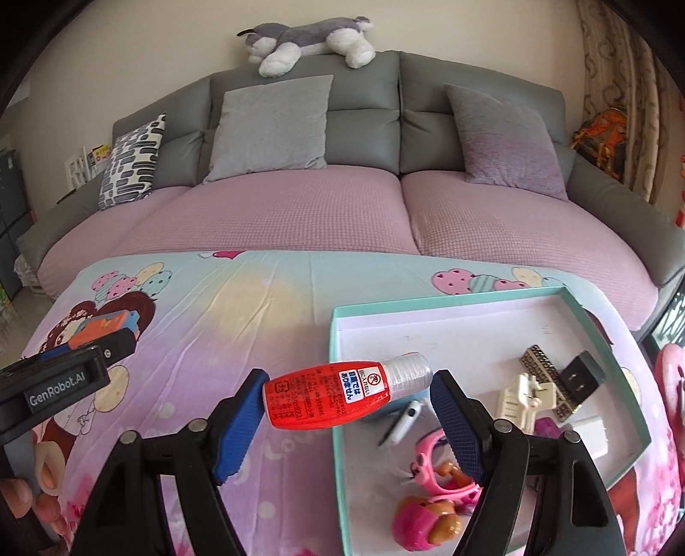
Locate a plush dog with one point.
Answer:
(309, 38)

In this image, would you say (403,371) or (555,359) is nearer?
(403,371)

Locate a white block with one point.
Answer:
(594,432)

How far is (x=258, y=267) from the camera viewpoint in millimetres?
343

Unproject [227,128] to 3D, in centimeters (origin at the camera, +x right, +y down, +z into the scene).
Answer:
(-39.3, -56.9, 65.9)

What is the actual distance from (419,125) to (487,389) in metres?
0.870

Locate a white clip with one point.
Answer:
(521, 400)

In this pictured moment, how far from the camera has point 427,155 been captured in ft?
2.457

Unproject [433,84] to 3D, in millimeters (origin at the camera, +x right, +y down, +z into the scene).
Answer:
(312, -784, 669)

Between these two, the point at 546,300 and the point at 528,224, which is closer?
the point at 546,300

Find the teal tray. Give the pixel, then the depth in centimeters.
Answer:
(449, 303), 24.9 centimeters

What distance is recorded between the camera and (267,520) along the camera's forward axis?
5.19 inches

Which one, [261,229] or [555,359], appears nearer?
[555,359]

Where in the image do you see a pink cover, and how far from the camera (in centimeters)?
(300,213), 47.9 centimeters

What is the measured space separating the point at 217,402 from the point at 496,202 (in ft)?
2.129

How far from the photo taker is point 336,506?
0.467 ft

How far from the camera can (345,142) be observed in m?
0.751

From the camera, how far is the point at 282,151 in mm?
672

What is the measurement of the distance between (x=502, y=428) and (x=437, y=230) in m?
0.440

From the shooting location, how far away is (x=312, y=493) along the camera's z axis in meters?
0.150

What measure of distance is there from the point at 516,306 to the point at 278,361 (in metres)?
0.263

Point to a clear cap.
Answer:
(412,374)

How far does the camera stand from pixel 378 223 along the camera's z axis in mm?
456
